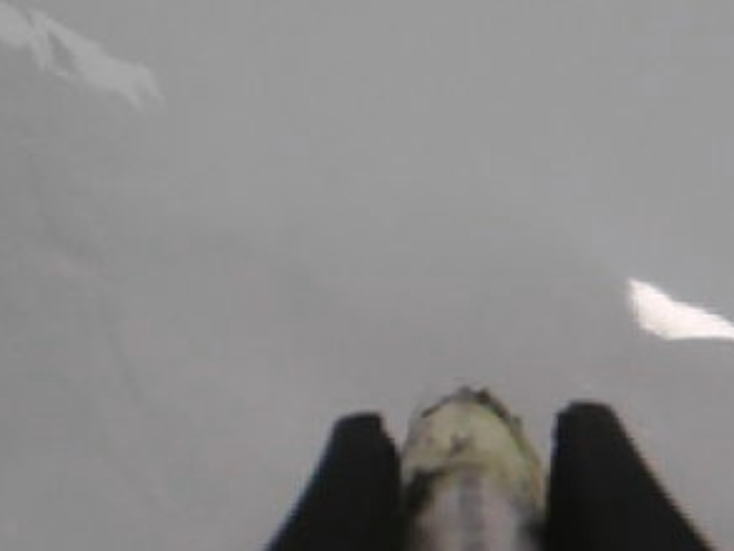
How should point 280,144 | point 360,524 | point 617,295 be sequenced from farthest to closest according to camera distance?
point 280,144
point 617,295
point 360,524

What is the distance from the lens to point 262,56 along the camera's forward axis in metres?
0.29

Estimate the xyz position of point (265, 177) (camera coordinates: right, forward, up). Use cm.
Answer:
(-2.4, 28.9, 2.3)

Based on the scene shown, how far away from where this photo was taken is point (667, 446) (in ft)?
0.85

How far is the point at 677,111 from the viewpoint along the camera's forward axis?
0.26 metres

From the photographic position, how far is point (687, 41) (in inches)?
10.36

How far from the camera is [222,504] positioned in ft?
0.94

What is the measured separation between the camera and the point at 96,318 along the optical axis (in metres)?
0.30

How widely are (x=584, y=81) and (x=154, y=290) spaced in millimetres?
111

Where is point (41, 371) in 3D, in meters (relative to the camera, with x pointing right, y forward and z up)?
(-0.076, 0.300, -0.022)

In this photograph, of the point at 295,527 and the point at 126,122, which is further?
the point at 126,122

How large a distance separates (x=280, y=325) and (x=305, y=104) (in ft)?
0.17

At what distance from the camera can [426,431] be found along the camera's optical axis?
263 millimetres

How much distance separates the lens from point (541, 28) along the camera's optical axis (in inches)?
10.74

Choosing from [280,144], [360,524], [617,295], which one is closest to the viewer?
[360,524]

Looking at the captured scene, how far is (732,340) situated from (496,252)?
55 mm

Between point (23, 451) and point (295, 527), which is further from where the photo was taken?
point (23, 451)

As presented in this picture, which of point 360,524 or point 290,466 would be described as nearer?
point 360,524

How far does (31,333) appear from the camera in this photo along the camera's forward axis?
30.2 cm

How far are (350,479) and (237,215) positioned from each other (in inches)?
7.65

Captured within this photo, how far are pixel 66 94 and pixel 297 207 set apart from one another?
0.216 feet

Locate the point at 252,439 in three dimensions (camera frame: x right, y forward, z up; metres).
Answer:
(-0.025, 0.285, -0.036)
